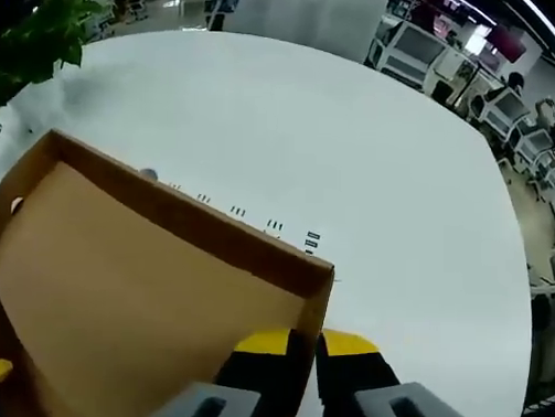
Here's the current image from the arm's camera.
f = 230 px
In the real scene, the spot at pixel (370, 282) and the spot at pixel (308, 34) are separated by 72.8 centimetres, point to point.
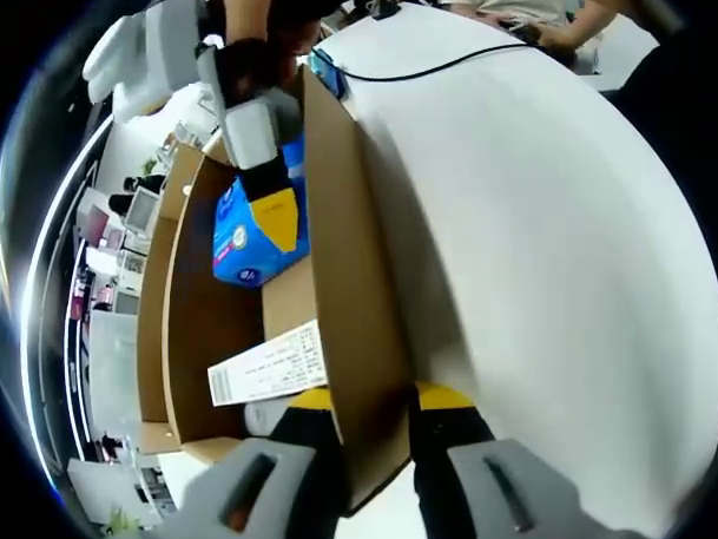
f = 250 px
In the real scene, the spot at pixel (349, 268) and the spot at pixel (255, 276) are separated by 12.8 centimetres, point to point.
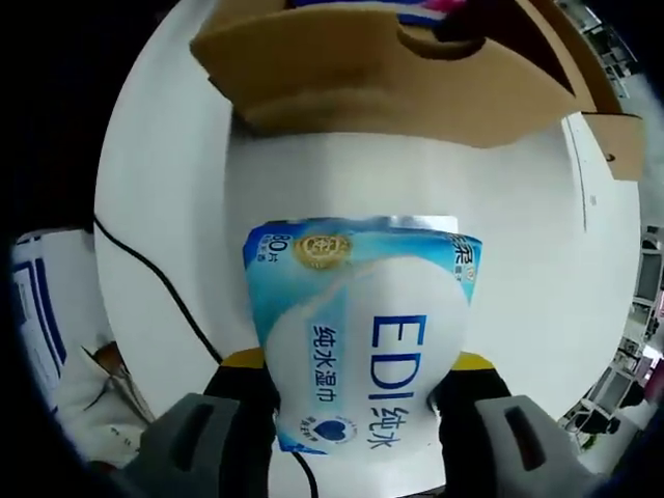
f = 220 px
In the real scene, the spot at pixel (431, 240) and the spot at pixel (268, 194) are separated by 9.8 centimetres, point to point.
